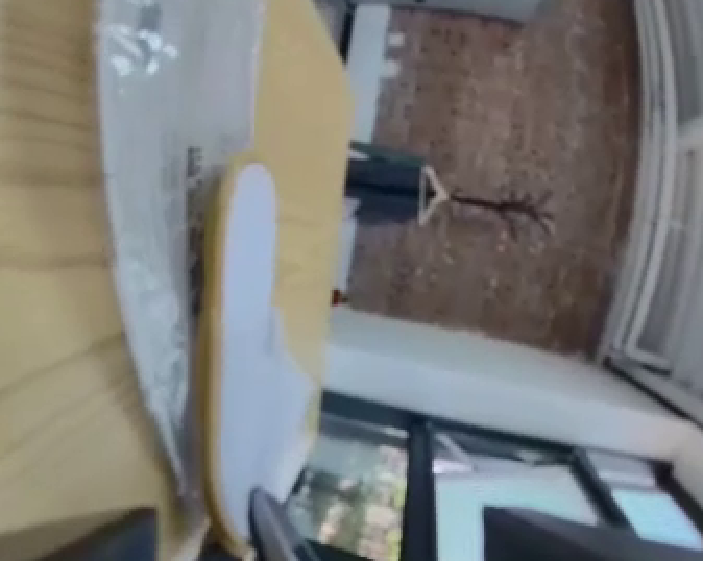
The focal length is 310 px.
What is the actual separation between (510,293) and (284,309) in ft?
8.030

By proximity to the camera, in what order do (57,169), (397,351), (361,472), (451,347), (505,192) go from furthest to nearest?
(505,192), (451,347), (397,351), (361,472), (57,169)

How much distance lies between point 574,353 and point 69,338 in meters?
3.008

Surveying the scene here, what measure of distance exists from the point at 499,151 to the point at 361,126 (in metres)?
1.069

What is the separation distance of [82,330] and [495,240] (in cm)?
260.3

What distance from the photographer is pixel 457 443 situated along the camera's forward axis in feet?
4.418

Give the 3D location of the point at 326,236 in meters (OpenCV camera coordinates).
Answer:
(-0.033, -0.060, 0.431)

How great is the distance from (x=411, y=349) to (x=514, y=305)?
47.62 inches

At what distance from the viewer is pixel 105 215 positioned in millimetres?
102

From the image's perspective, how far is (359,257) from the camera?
101.25 inches

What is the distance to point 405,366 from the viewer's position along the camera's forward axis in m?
1.419

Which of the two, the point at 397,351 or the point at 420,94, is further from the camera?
the point at 420,94

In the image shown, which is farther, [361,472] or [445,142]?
[445,142]

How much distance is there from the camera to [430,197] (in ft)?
7.161

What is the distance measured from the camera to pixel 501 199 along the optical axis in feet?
7.737

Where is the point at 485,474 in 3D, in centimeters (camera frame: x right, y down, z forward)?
(67.2, 90.1, 127.0)

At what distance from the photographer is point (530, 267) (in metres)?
2.341

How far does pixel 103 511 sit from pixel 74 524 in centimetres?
1.8

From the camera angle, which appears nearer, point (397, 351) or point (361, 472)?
point (361, 472)

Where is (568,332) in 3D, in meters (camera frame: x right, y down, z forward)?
(1.778, 0.346, 2.304)

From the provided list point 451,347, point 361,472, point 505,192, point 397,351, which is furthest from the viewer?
point 505,192

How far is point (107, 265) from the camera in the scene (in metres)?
0.105

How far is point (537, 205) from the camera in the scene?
7.289 feet
